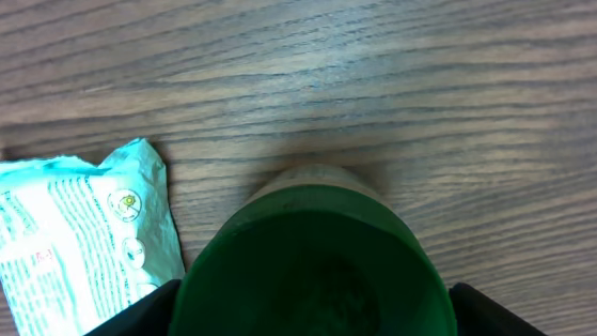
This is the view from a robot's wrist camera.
How far above or below the gripper's pointing line is the green lid in the wrist camera image?
up by 1.9 cm

How far do I shift left or right to line up with the green lid?
left by 0.2 cm

